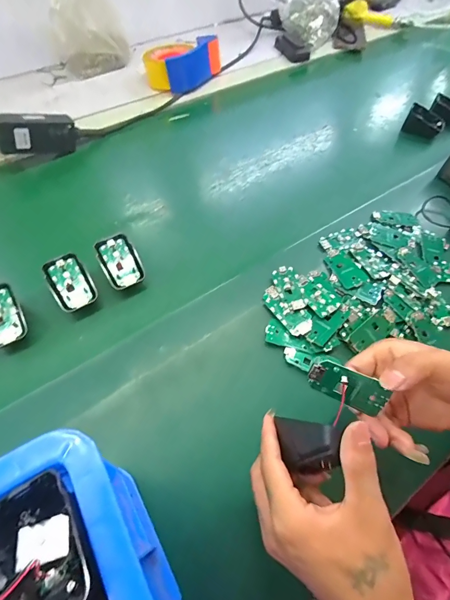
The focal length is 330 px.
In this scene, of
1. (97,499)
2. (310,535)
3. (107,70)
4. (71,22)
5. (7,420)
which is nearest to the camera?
(97,499)

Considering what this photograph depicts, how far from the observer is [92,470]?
0.19 m

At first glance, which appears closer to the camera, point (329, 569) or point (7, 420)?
point (329, 569)

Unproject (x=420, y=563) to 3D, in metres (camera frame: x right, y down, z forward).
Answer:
(0.213, 0.287, 0.364)

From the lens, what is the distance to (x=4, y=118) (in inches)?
19.32

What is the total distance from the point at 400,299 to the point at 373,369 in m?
0.17

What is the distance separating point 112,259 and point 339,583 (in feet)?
1.24

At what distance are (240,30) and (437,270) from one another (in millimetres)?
813

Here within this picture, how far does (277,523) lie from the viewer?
216 millimetres

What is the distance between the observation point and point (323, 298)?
405 millimetres

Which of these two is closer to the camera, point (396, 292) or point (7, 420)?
point (7, 420)

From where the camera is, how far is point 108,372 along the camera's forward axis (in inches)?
14.34

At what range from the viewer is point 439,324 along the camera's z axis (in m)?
0.42

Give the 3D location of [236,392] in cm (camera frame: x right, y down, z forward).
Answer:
(1.3, 10.1, 36.5)

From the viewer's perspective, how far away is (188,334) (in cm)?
38.6

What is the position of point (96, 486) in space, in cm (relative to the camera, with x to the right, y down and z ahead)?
(-7.2, 10.5, 18.8)

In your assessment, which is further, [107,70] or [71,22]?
[107,70]

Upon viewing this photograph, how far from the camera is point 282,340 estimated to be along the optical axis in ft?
1.26

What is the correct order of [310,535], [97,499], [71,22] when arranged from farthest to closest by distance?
1. [71,22]
2. [310,535]
3. [97,499]

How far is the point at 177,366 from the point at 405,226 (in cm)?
38.7

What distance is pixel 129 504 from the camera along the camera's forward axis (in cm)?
28.3

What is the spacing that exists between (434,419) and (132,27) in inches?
60.66

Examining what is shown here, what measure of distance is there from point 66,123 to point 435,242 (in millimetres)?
597
